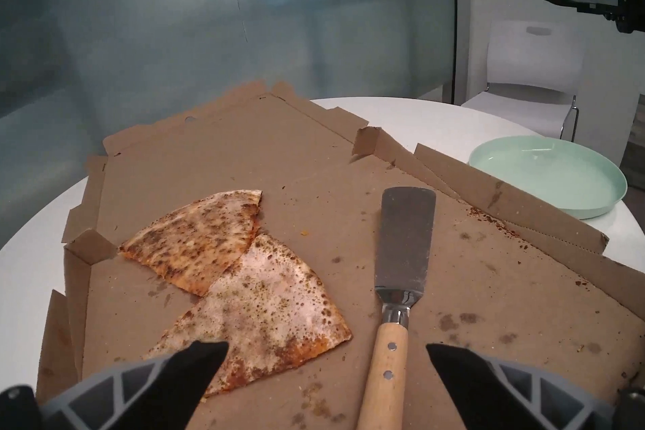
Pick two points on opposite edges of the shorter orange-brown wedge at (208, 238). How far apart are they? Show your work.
Actual size ≈ 14.2 cm
Opposite edges: (156, 273), (259, 206)
Apparent size = √((259 − 156)² + (273 − 206)²) = 123 px
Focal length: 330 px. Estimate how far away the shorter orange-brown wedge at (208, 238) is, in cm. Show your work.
Depth = focal length × actual size / apparent size = 330 × 14.2 / 123 = 38.1 cm
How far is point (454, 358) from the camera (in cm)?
9.6
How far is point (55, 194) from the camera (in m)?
0.669
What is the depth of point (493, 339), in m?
0.232
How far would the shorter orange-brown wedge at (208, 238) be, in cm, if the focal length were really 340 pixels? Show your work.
Depth = focal length × actual size / apparent size = 340 × 14.2 / 123 = 39.3 cm
